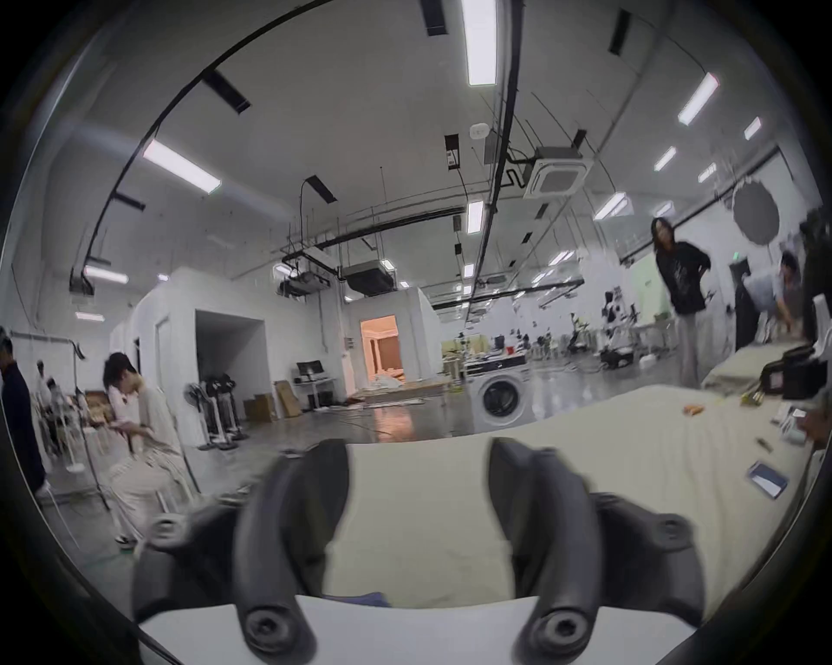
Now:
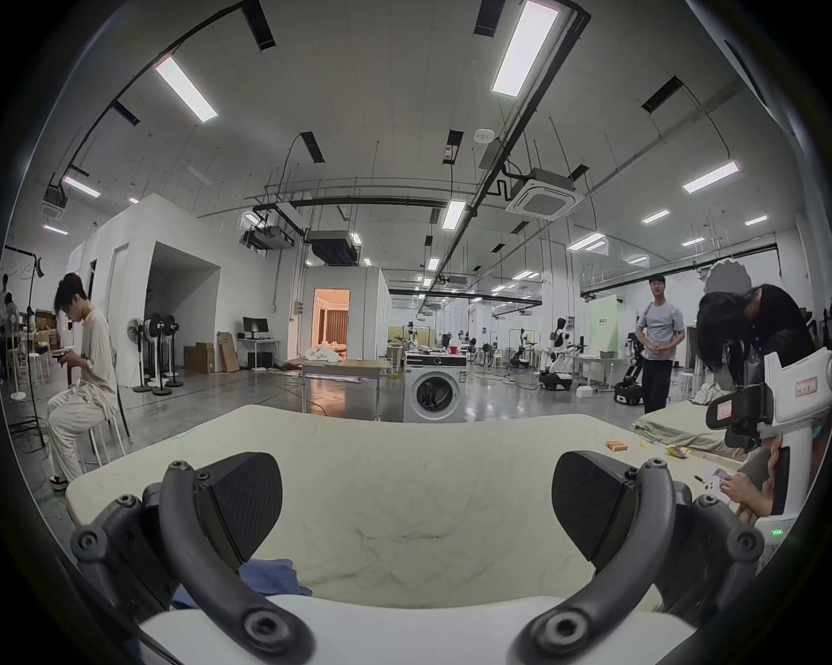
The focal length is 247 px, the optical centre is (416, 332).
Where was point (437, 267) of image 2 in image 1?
[473, 273]
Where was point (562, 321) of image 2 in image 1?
[609, 294]
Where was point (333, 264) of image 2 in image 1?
[372, 294]
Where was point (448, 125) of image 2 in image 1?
[441, 131]
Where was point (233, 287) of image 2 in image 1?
[281, 337]
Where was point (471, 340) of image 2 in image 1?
[524, 337]
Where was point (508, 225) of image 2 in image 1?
[530, 212]
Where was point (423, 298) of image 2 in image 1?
[467, 306]
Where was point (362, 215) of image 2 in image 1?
[387, 241]
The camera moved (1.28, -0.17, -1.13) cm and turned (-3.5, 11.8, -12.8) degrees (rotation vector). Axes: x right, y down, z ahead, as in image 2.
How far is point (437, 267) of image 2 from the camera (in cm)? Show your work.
In image 1: (473, 273)
Lens distortion: small
Without the rotation = (473, 273) rotated by (3.5, -11.8, 12.8) degrees = (435, 267)
Disparity in x = 435 - 437 = -2 px, too small to triangulate
Depth by eye ≈ 875.4 cm
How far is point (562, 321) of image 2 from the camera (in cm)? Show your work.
In image 1: (609, 294)
Lens distortion: too large to triangulate
Depth by eye ≈ 486.3 cm
